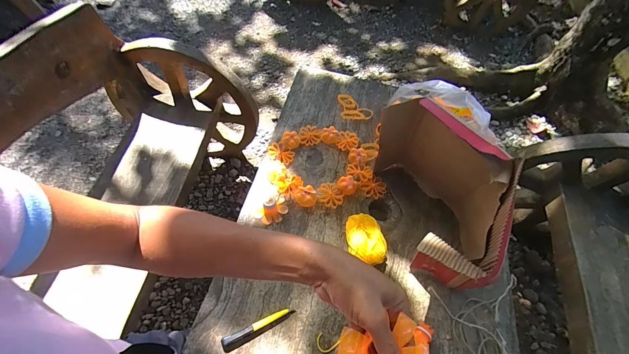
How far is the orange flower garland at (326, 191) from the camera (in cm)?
76.3
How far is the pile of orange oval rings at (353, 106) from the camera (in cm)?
91.2
